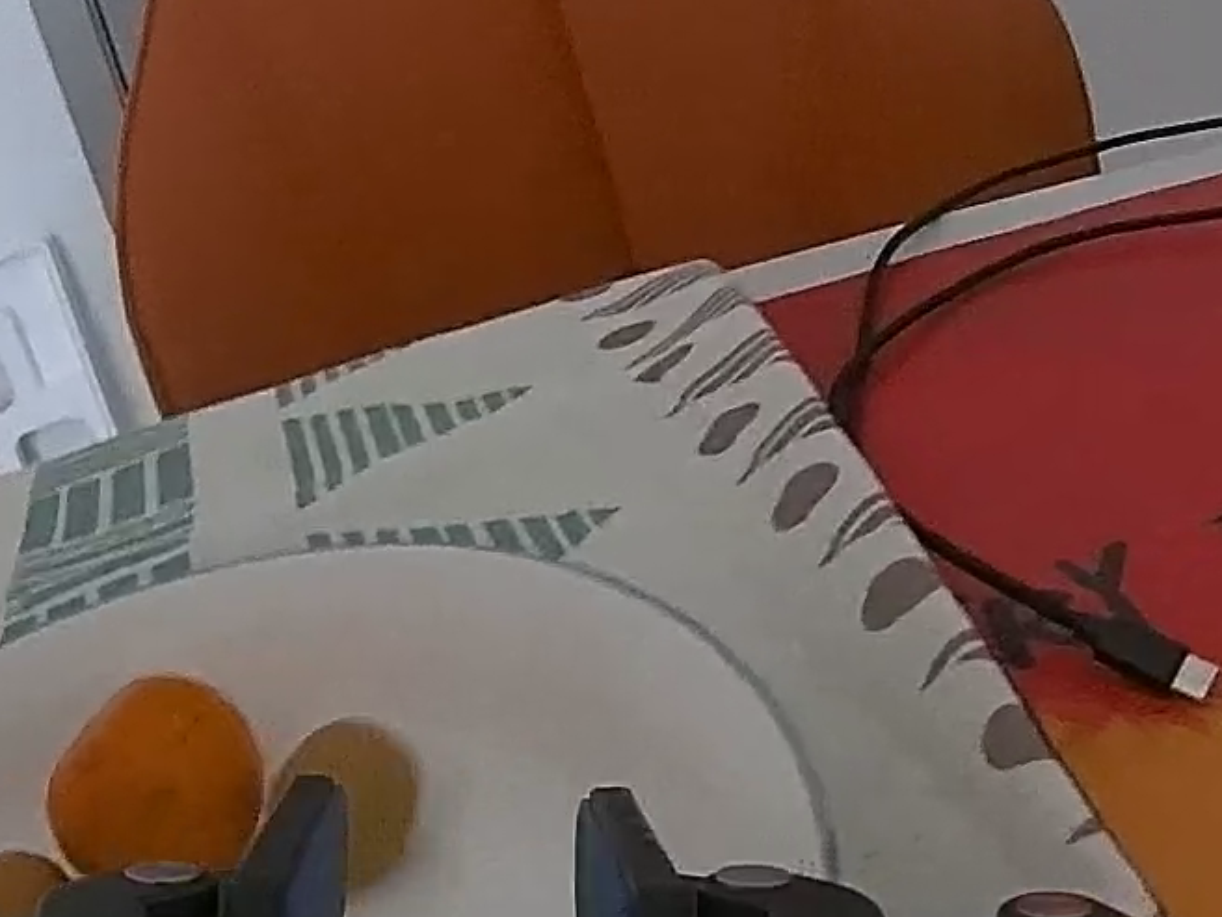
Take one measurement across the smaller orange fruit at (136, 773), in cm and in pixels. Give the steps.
Real size ~ 3.7 cm
Edges: (52, 775), (260, 771)
Apparent size = sqrt((260 - 52)**2 + (775 - 771)**2) = 208 px
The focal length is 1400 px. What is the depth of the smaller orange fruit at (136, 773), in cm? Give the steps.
Depth = focal length * real size / apparent size = 1400 * 3.7 / 208 = 24.9 cm
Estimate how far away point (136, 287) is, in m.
0.61
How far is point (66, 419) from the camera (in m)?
1.67
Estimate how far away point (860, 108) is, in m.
0.65
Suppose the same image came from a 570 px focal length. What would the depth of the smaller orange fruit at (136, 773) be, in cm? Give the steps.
Depth = focal length * real size / apparent size = 570 * 3.7 / 208 = 10.1 cm
